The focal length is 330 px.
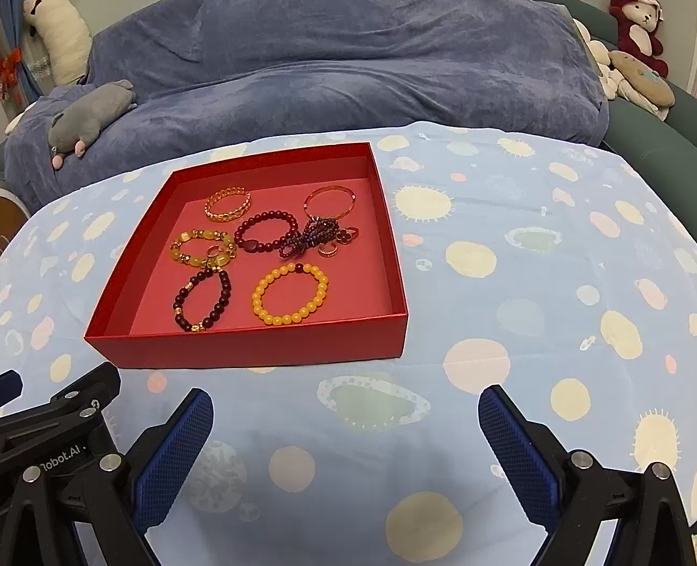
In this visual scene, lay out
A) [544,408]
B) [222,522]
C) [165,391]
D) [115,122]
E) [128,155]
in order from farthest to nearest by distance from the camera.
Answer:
[115,122] → [128,155] → [165,391] → [544,408] → [222,522]

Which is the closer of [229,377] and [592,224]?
[229,377]

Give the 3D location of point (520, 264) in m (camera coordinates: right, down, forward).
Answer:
(0.159, -0.019, 0.274)

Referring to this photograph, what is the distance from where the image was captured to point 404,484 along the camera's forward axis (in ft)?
0.55

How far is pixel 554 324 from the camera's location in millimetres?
229

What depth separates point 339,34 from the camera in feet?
3.17

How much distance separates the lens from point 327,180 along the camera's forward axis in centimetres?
37.6

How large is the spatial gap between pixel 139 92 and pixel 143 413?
1.52 m

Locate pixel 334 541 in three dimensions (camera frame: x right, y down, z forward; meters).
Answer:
(-0.008, 0.147, 0.146)

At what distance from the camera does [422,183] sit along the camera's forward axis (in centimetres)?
36.6

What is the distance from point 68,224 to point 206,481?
1.680 feet

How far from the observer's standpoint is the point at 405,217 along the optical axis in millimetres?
325

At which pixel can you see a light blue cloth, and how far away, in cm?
[530, 283], 25.8 cm

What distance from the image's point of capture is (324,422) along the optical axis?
19.7cm

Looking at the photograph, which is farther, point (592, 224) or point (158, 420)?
point (592, 224)

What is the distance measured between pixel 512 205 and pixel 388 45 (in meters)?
1.02

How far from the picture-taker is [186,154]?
83.4 cm

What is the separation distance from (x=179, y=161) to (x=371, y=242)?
39.2cm
